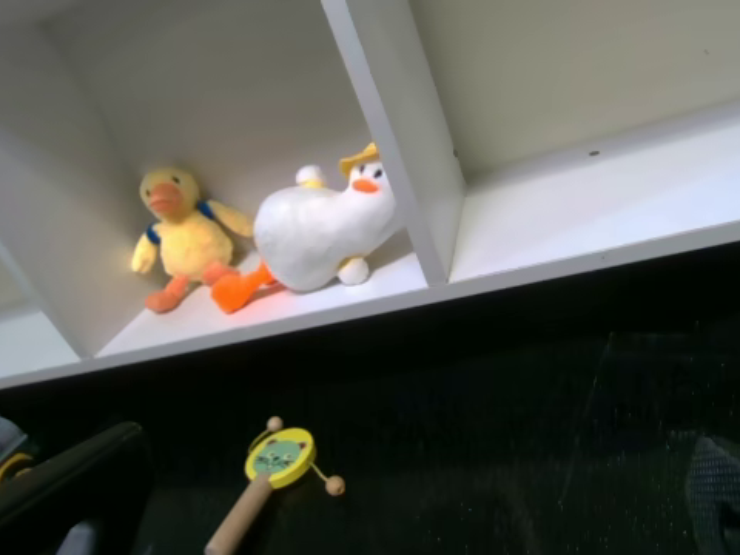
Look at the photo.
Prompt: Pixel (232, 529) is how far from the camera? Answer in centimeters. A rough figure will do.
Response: 31 cm

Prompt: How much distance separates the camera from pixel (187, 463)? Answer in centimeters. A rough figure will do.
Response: 41 cm

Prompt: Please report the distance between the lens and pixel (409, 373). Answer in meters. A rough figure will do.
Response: 0.40 m

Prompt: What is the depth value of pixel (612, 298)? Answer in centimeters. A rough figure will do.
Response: 38 cm

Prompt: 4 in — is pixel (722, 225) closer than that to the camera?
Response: no

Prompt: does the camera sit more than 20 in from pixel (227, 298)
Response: no

